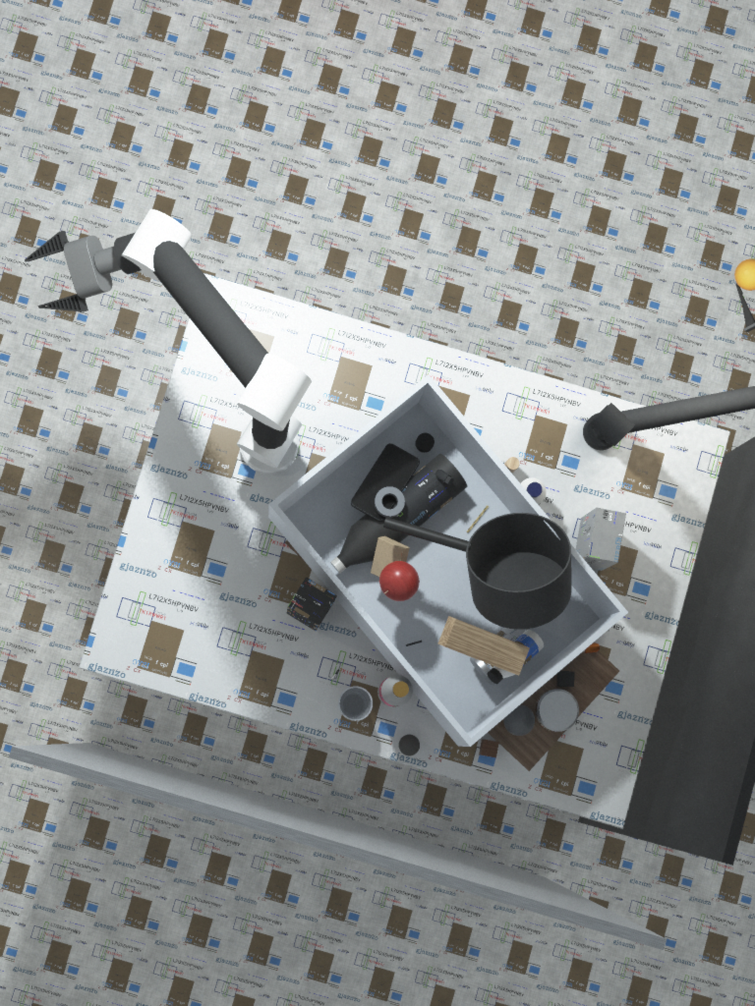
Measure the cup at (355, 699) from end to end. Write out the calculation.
True size ~ 6.7 cm
Edges: (355, 687), (355, 720)
Size in the image = 720 - 687 = 33 px
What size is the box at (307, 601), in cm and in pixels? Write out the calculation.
True size ~ 7.1 cm
Edges: (295, 594), (327, 613)
Size in the image = sqrt((327 - 295)**2 + (613 - 594)**2) = 37 px
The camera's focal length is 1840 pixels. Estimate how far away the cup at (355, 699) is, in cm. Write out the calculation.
Depth = focal length * true size / size in the image = 1840 * 6.7 / 33 = 373.6 cm
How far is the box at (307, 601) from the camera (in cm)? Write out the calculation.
Depth = focal length * true size / size in the image = 1840 * 7.1 / 37 = 353.1 cm
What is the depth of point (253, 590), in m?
3.726
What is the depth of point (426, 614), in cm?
373.8
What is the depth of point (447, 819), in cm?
452.6
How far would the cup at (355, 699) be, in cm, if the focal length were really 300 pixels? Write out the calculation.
Depth = focal length * true size / size in the image = 300 * 6.7 / 33 = 60.9 cm
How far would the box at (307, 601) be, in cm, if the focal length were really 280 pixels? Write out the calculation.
Depth = focal length * true size / size in the image = 280 * 7.1 / 37 = 53.7 cm
